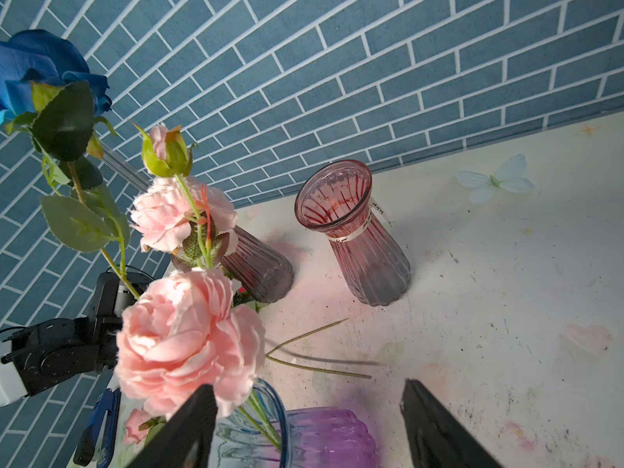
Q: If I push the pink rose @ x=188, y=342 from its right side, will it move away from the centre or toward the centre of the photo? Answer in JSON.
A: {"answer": "away from the centre"}
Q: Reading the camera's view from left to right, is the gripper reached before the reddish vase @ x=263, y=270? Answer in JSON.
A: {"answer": "no"}
